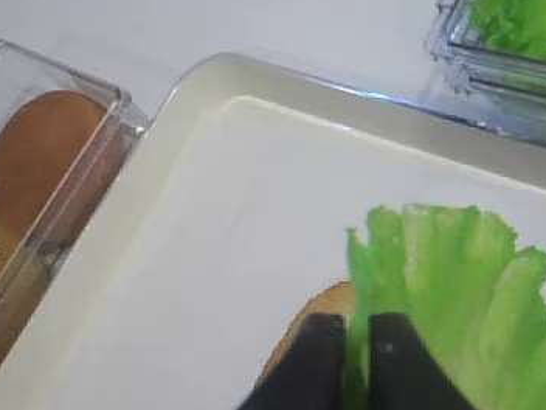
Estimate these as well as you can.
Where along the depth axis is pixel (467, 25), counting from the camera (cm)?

approx. 27.1 centimetres

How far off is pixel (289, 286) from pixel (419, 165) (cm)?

approx. 8.1 centimetres

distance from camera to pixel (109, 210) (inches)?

approx. 15.9 inches

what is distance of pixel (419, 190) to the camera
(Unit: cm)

approx. 33.2 centimetres

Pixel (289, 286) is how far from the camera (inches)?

approx. 13.7 inches

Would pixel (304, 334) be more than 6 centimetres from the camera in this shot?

yes

